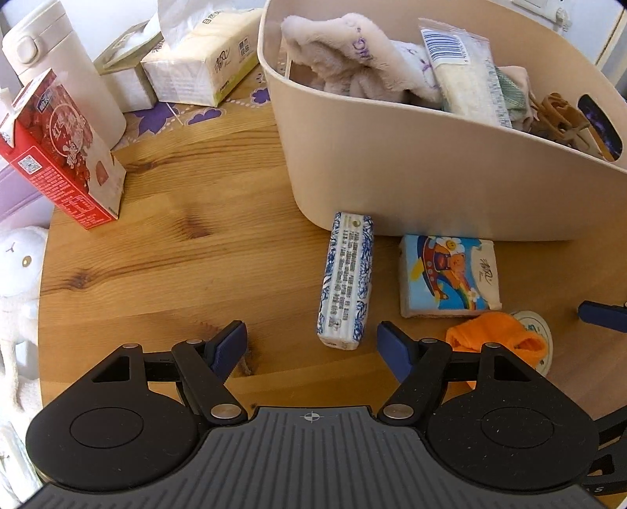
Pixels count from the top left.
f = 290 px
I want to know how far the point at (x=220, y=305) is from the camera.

17.0 cm

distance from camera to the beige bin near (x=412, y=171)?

11.5 cm

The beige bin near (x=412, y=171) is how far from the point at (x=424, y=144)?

1.8 cm

